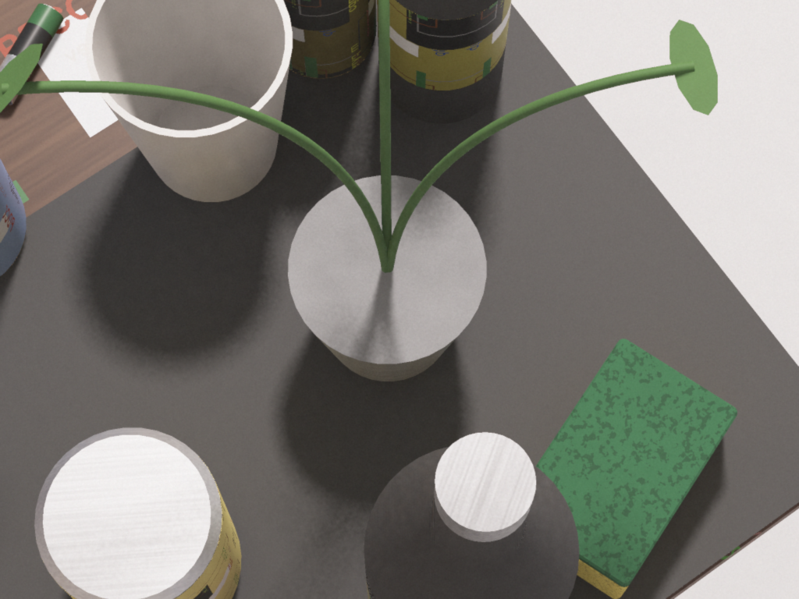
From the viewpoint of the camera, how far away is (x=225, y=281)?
920 millimetres

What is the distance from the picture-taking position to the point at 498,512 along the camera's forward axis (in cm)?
58.2

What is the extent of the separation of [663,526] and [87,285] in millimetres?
288

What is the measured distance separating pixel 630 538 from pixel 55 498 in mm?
245

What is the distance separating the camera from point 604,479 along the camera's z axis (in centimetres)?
85.1

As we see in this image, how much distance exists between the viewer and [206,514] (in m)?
0.78

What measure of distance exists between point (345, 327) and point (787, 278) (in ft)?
2.92

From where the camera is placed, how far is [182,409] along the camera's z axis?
0.90m

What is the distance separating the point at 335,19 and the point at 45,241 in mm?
174

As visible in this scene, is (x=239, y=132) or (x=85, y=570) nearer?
(x=85, y=570)

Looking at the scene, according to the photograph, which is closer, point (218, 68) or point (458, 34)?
point (458, 34)

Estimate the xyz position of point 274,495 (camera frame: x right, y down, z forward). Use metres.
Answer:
(-0.057, 0.089, 0.890)

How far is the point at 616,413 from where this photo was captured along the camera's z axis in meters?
0.86

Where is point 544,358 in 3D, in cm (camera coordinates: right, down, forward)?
(6.7, 2.7, 90.9)

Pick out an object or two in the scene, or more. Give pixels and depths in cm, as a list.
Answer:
- can (136, 521): 77.5 cm
- cup (200, 62): 92.4 cm

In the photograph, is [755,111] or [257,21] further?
[755,111]

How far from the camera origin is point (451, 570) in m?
0.65

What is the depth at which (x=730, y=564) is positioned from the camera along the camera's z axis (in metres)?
1.58
